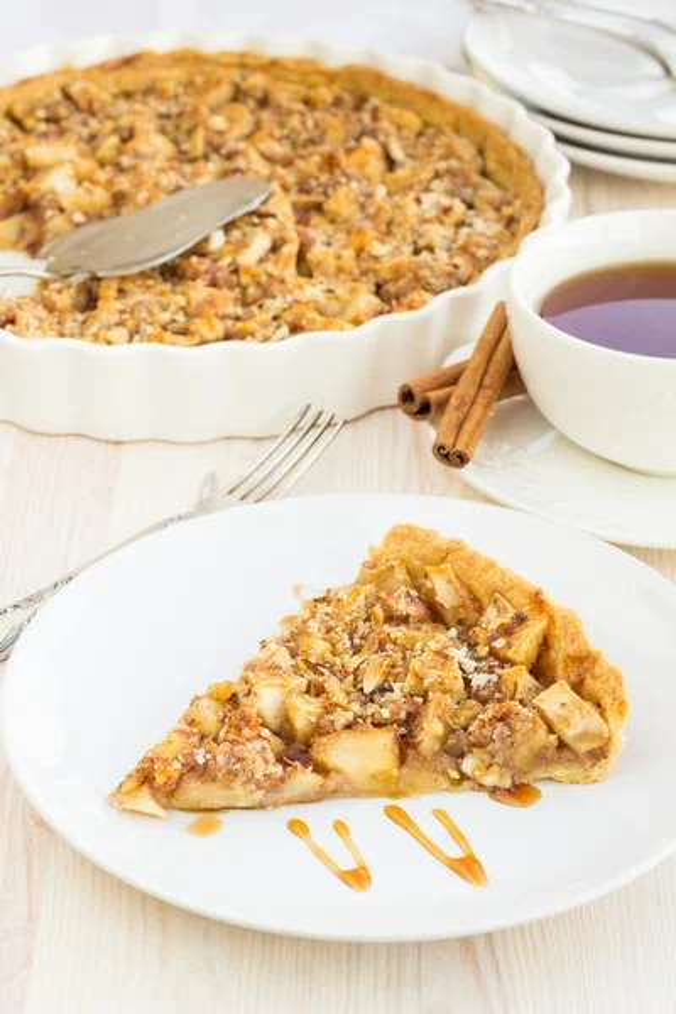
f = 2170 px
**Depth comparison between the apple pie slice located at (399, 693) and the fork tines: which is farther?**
fork tines

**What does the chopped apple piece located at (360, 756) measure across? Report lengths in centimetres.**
1.5

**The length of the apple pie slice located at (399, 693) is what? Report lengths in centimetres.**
12.7

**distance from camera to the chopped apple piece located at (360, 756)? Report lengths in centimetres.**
53.7

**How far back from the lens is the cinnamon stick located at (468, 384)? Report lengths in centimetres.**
67.1

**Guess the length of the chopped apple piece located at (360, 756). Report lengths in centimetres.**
2.2

